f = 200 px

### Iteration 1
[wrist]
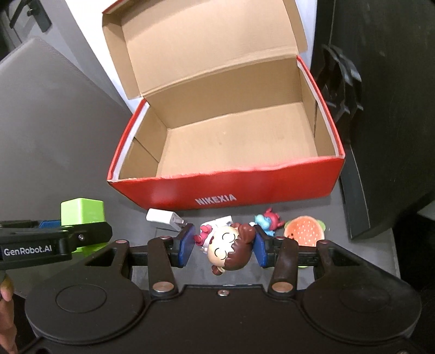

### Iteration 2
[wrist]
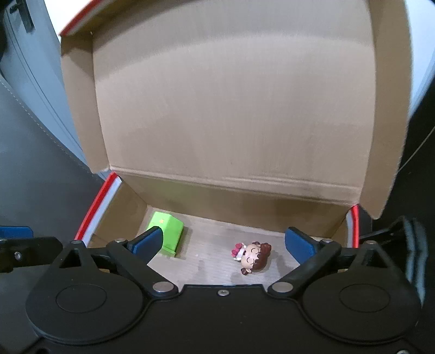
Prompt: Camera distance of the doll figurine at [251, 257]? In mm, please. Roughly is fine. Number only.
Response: 227

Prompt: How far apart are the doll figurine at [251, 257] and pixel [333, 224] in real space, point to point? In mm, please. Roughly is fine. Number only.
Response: 102

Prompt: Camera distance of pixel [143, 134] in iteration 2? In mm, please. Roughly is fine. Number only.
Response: 210

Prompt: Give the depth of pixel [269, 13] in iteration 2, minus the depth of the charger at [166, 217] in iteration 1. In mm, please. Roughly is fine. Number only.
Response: -179

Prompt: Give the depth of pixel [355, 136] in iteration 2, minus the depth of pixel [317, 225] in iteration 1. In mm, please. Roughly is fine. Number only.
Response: -94

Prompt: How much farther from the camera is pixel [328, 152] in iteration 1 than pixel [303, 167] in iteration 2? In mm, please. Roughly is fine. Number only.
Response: 80

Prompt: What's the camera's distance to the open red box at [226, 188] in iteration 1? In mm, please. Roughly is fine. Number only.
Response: 245

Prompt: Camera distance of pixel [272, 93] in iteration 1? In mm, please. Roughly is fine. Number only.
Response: 357

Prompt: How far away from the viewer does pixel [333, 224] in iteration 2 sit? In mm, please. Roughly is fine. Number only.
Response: 196

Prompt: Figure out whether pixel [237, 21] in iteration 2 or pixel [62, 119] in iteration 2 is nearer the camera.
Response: pixel [237, 21] in iteration 2

